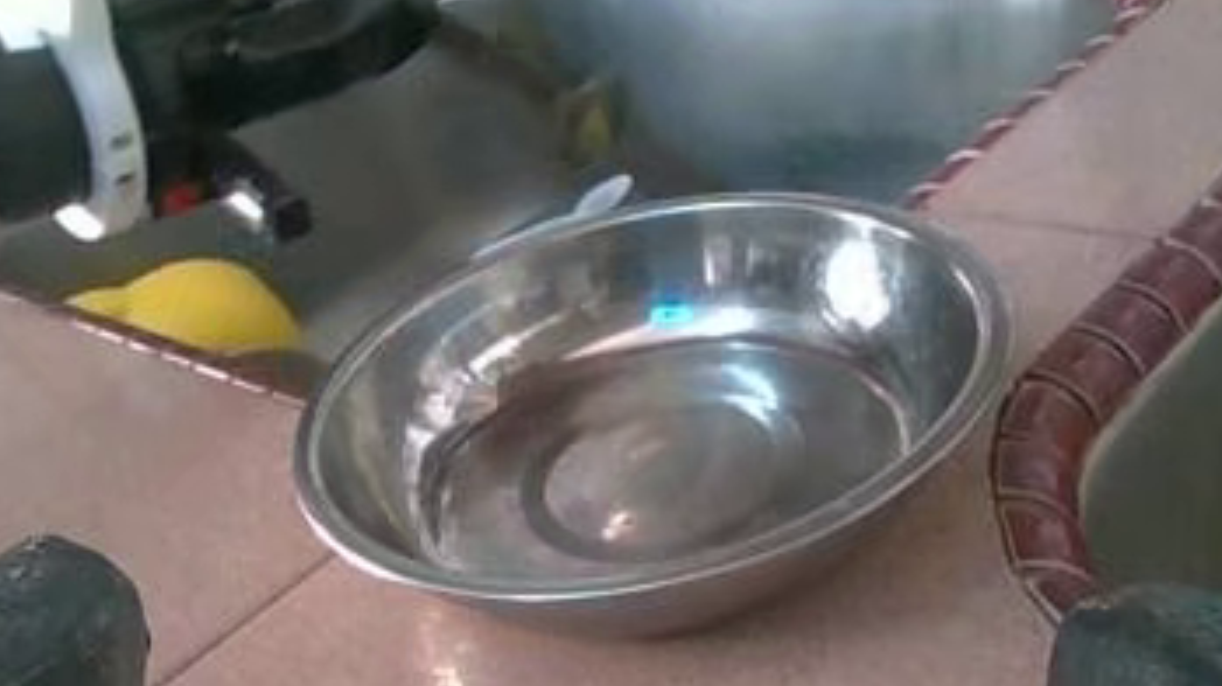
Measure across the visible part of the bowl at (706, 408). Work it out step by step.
Real size: about 14.0 cm
Edges: (298, 493), (1008, 346)
Size in the image = sqrt((1008 - 298)^2 + (493 - 346)^2) = 725 px
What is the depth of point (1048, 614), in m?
0.242
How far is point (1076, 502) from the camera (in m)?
0.276
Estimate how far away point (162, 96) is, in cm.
34.7
